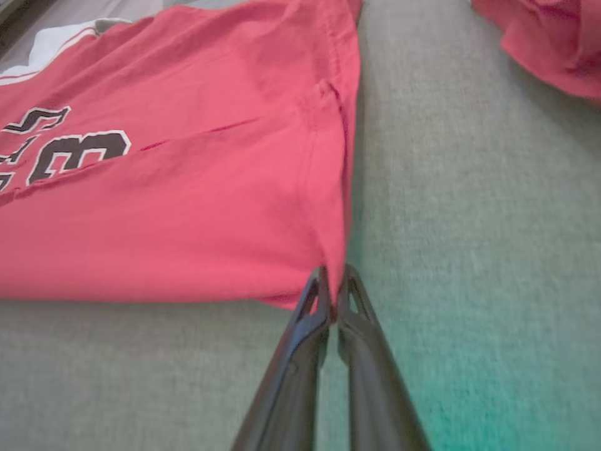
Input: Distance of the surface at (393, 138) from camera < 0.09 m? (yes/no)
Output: No.
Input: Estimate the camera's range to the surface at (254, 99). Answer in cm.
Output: ~18.0 cm.
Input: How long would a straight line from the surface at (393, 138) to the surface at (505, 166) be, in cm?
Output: ~5.0 cm.
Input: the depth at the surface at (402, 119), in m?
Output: ~0.149 m.
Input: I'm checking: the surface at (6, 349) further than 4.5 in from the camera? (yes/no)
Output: Yes.
